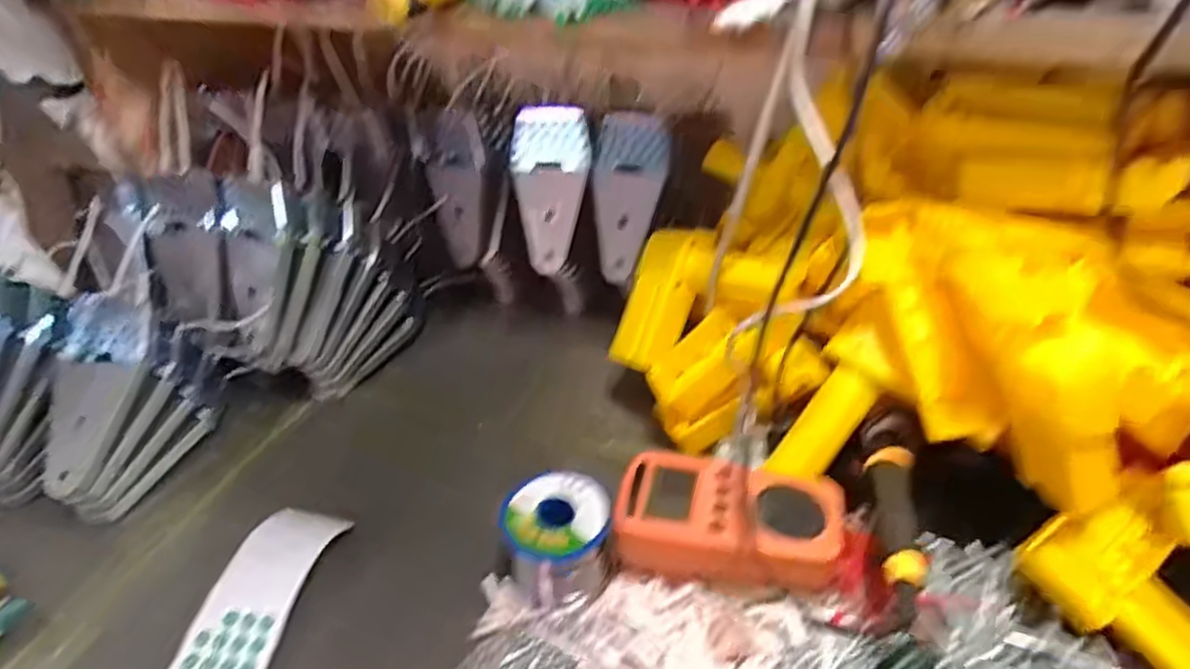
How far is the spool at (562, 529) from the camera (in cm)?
43.9
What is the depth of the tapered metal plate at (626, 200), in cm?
60.6
